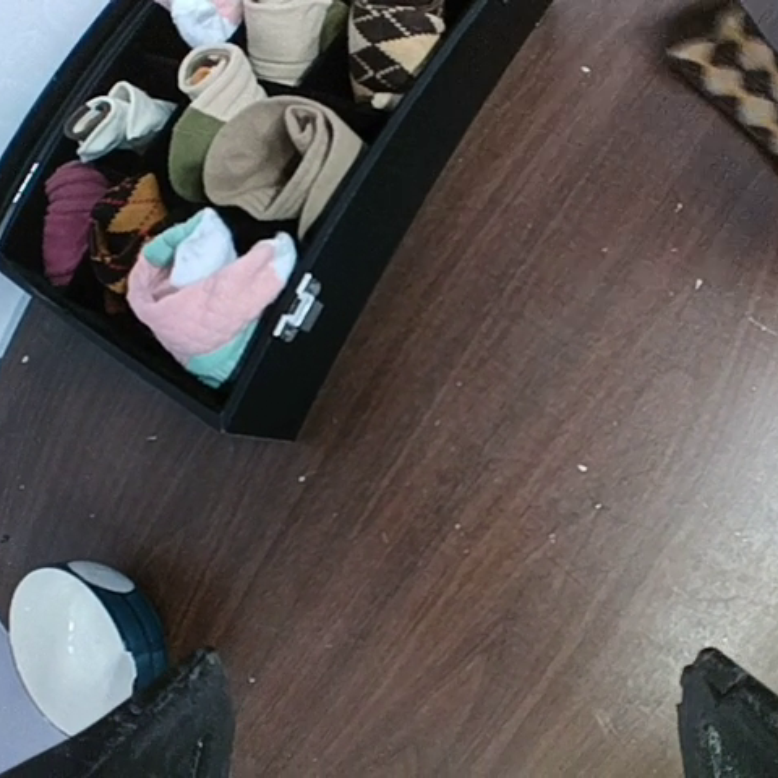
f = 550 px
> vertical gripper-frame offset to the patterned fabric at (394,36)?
up 16.3 cm
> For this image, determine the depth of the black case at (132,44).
around 27.8 cm
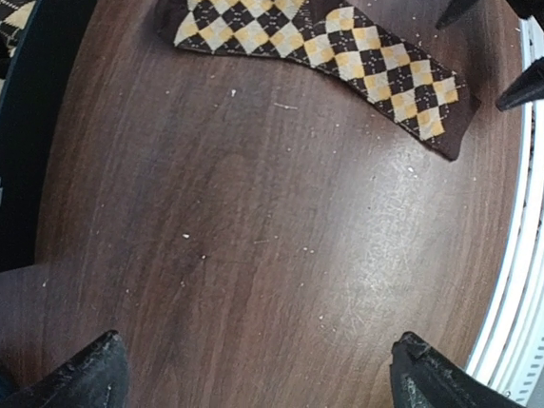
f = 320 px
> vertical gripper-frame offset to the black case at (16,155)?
up 2.6 cm
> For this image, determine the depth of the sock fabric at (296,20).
around 24.8 cm
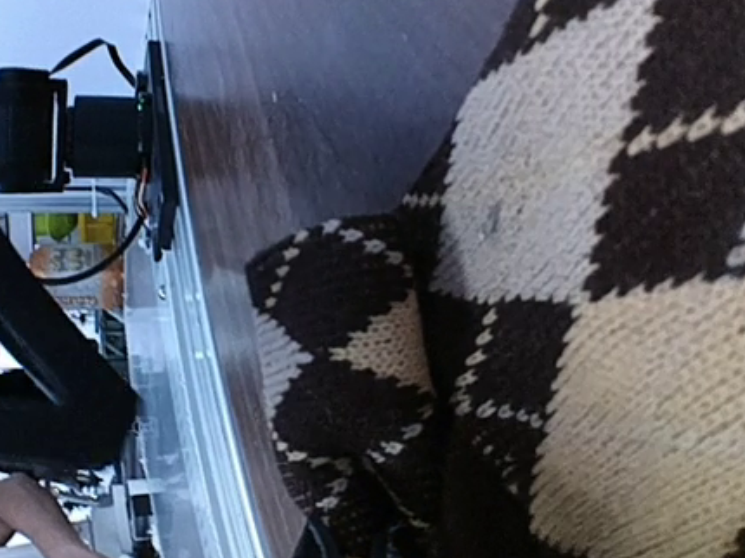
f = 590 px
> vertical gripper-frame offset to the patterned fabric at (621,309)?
up 5.4 cm
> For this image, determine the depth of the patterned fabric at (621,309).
around 5.9 cm
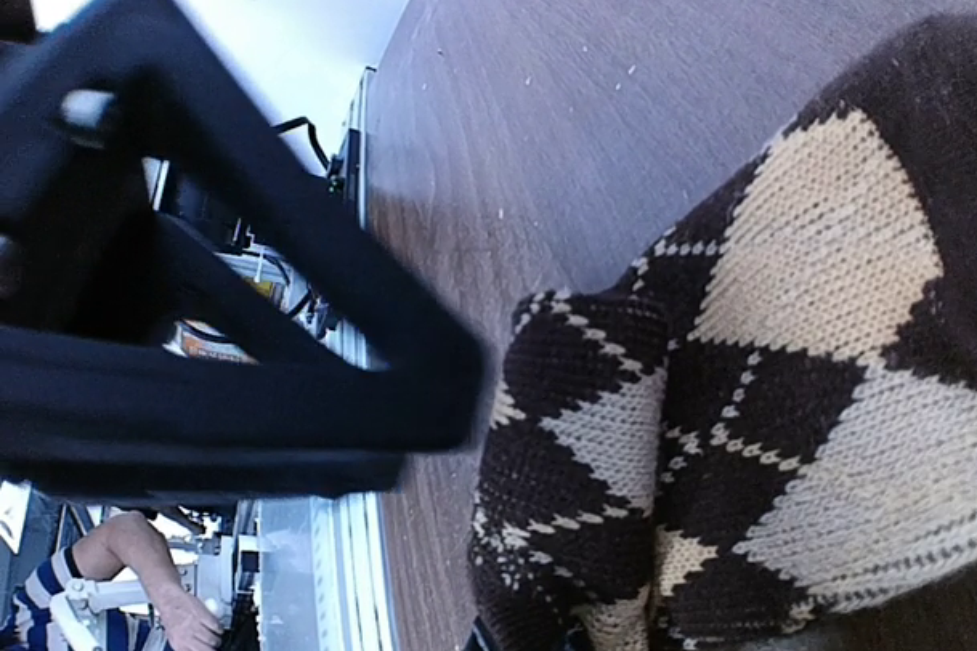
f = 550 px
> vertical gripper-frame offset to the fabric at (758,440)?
up 4.7 cm
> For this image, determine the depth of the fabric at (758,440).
around 7.0 cm
